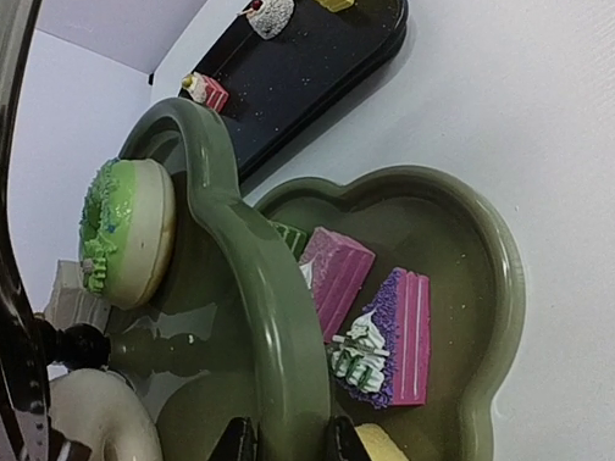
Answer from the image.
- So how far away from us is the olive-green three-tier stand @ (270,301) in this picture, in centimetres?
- 10.1 cm
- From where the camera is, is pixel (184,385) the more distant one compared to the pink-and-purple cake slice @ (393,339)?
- No
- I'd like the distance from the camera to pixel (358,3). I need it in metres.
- 0.337 m
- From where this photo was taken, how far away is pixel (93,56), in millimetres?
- 727 mm
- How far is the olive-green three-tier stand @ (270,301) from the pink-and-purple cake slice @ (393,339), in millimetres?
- 116 mm
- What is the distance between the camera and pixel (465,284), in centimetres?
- 20.6 cm
